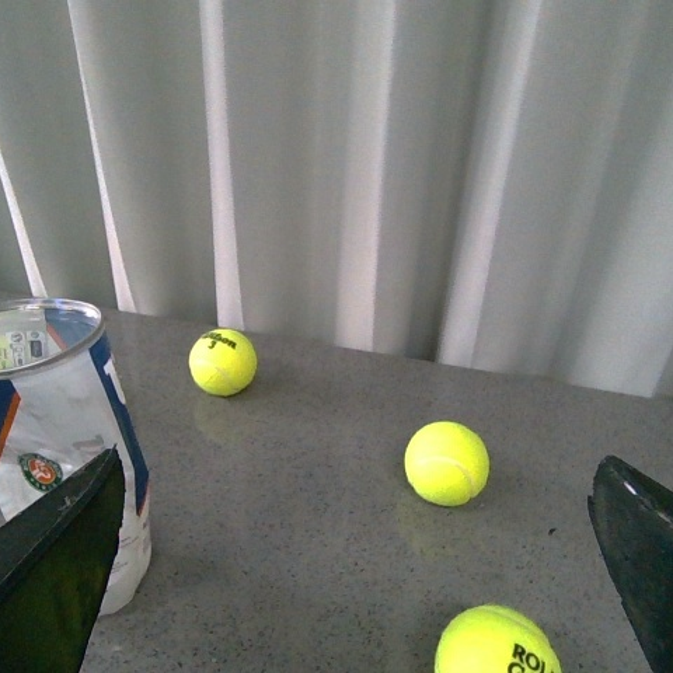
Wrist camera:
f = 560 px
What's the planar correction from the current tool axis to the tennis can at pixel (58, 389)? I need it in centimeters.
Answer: left 12.5 centimeters, then down 8.2 centimeters
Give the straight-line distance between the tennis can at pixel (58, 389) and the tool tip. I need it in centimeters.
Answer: 20.7 centimeters
